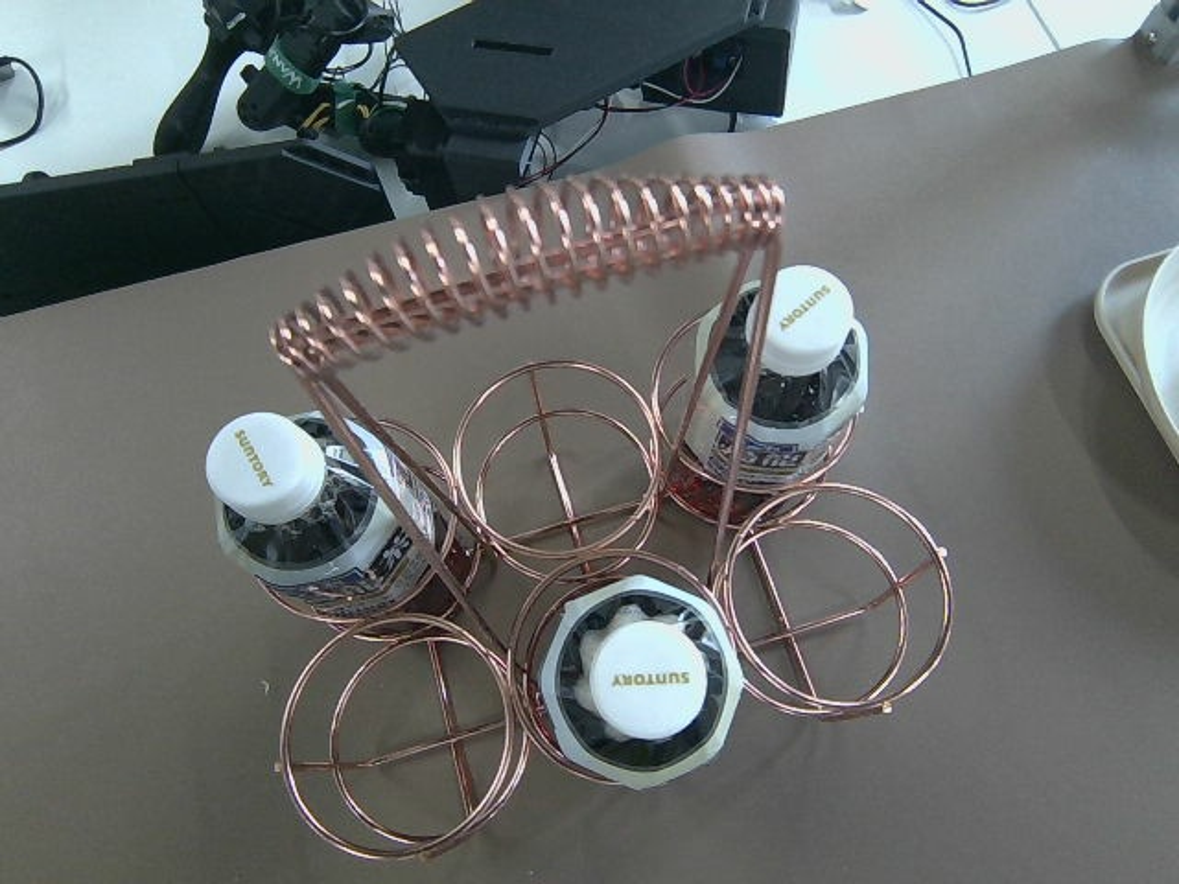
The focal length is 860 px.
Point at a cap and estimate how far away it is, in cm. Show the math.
Position in the image: (264, 465)
Opposite edges: (224, 427), (306, 509)
Apparent size = sqrt((306 - 224)^2 + (509 - 427)^2) = 116 px
Real size: about 3.4 cm
Distance = focal length * real size / apparent size = 860 * 3.4 / 116 = 25.2 cm
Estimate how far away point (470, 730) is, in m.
0.423
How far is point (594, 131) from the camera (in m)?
0.660
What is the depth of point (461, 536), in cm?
44.9
